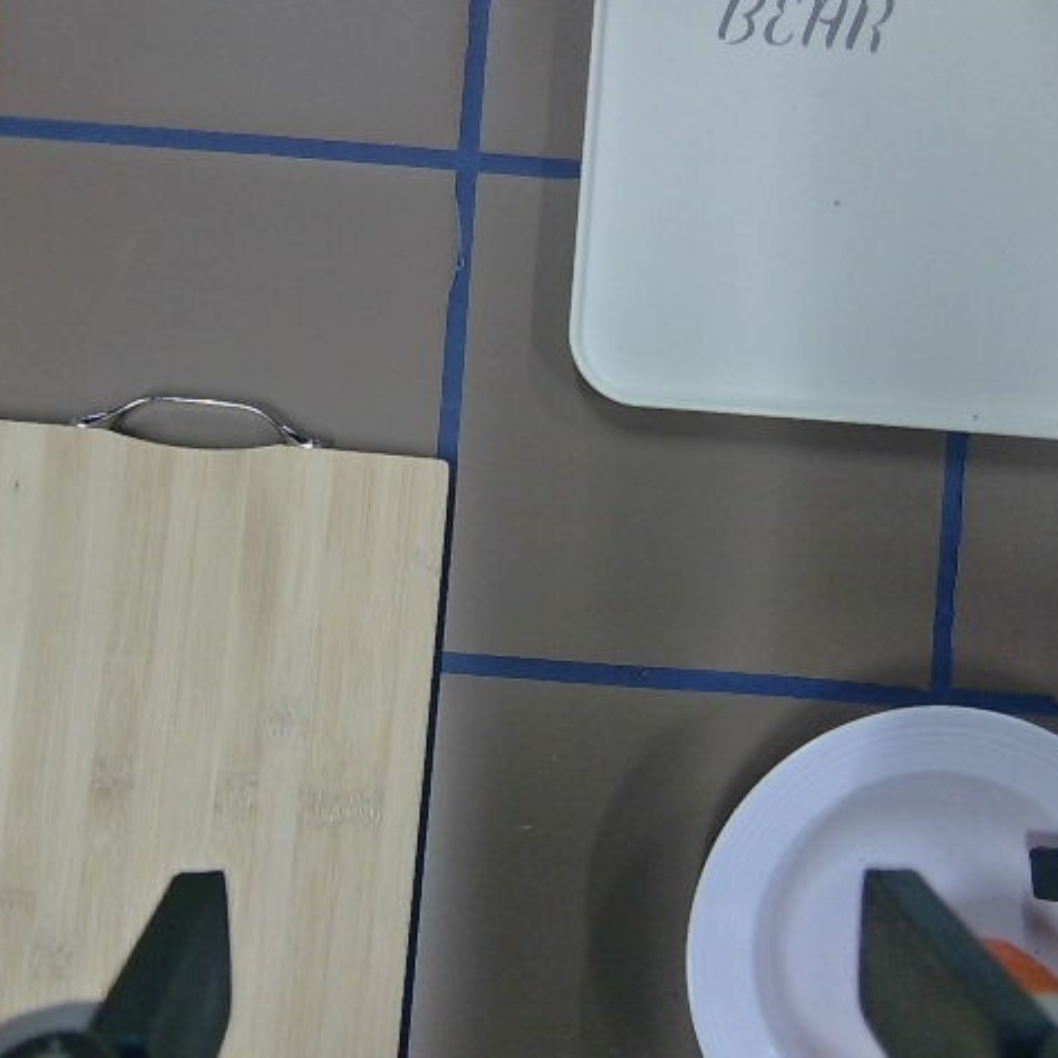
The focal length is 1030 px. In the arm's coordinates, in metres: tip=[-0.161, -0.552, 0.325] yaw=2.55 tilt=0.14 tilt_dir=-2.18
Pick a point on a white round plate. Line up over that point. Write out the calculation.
White round plate: pixel (947, 795)
Spot straight below the gripper: (481, 675)
Error right in the picture: about 0.211 m
Error up in the picture: about -0.054 m
Picture right, in the arm's axes = (cos(yaw), sin(yaw)) = (cos(2.55), sin(2.55)) = (-0.830, 0.558)
Picture up, in the arm's axes = (-sin(yaw), cos(yaw)) = (-0.558, -0.830)
Move = error right * picture right + error up * picture up = 0.211 * (-0.830, 0.558) + (-0.054) * (-0.558, -0.830) = (-0.145, 0.163) m
Target = tip + move = (-0.161, -0.552) + (-0.145, 0.163) = (-0.306, -0.389) m
Length of the move = sqrt((-0.145)^2 + 0.163^2) = 0.218 m
Lined up before the move (within 0.02 m)? 0.218 >= 0.02, so no
